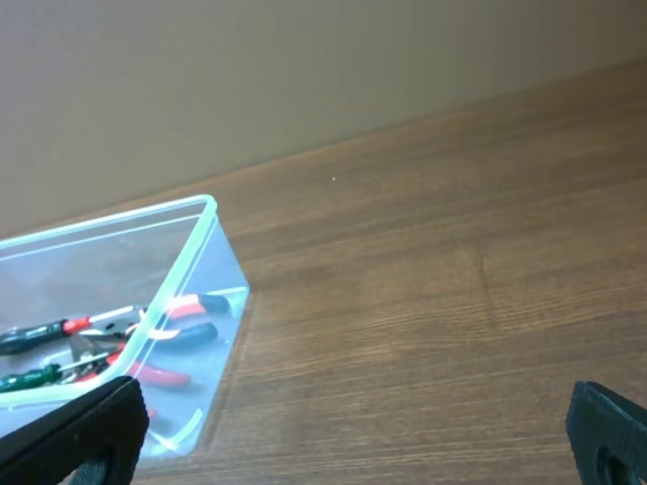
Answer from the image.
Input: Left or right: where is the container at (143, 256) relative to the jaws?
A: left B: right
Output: A: left
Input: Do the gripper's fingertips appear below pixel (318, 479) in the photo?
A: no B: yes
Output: A: no
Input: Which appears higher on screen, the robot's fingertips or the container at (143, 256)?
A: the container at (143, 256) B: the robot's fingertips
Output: A: the container at (143, 256)
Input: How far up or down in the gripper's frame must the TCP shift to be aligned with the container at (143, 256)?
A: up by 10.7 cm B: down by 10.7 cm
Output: B: down by 10.7 cm
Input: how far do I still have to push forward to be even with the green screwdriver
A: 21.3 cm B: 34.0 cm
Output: A: 21.3 cm
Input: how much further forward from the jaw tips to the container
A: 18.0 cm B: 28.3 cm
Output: B: 28.3 cm
